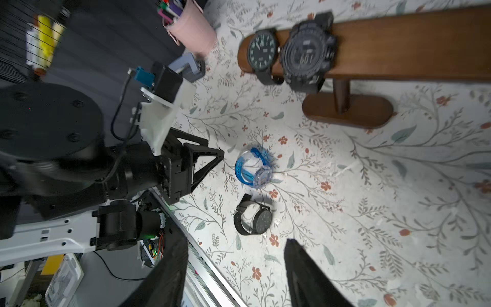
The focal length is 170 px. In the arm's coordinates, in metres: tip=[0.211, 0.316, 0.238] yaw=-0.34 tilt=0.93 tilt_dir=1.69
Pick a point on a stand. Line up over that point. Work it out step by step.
Stand: pixel (412, 42)
Where the gripper would land: (309, 227)
Gap right in the picture ≈ 0.119 m
Gap up in the picture ≈ 0.140 m
Picture right, in the arm's axes = (cos(yaw), sin(yaw)) = (cos(-0.34), sin(-0.34)) = (0.943, -0.333)
Picture up, in the arm's axes = (-sin(yaw), cos(yaw)) = (0.333, 0.943)
Move = gap right * picture right + gap up * picture up = 0.119 * (0.943, -0.333) + 0.140 * (0.333, 0.943) = (0.159, 0.092) m
Goal = tip + move = (0.211, 0.316) + (0.159, 0.092) = (0.370, 0.408) m
Length of the move = sqrt(0.159^2 + 0.092^2) = 0.184 m
Lined up before moving (within 0.02 m)? 0.184 >= 0.02, so no
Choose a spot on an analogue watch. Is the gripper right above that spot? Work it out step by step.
Analogue watch: pixel (261, 50)
Where the gripper would land: (309, 227)
Gap right in the picture ≈ -0.005 m
Gap up in the picture ≈ 0.192 m
Picture right, in the arm's axes = (cos(yaw), sin(yaw)) = (cos(-0.34), sin(-0.34)) = (0.943, -0.333)
Picture up, in the arm's axes = (-sin(yaw), cos(yaw)) = (0.333, 0.943)
Move = gap right * picture right + gap up * picture up = -0.005 * (0.943, -0.333) + 0.192 * (0.333, 0.943) = (0.059, 0.183) m
Goal = tip + move = (0.211, 0.316) + (0.059, 0.183) = (0.270, 0.499) m
Length of the move = sqrt(0.059^2 + 0.183^2) = 0.192 m
Lined up (within 0.02 m)? 0.192 >= 0.02, so no
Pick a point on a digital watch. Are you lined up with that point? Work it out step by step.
Digital watch: pixel (308, 54)
Where the gripper would land: (309, 227)
Gap right in the picture ≈ 0.045 m
Gap up in the picture ≈ 0.158 m
Picture right, in the arm's axes = (cos(yaw), sin(yaw)) = (cos(-0.34), sin(-0.34)) = (0.943, -0.333)
Picture up, in the arm's axes = (-sin(yaw), cos(yaw)) = (0.333, 0.943)
Move = gap right * picture right + gap up * picture up = 0.045 * (0.943, -0.333) + 0.158 * (0.333, 0.943) = (0.095, 0.134) m
Goal = tip + move = (0.211, 0.316) + (0.095, 0.134) = (0.306, 0.450) m
Length of the move = sqrt(0.095^2 + 0.134^2) = 0.164 m
Lined up (within 0.02 m)? 0.164 >= 0.02, so no
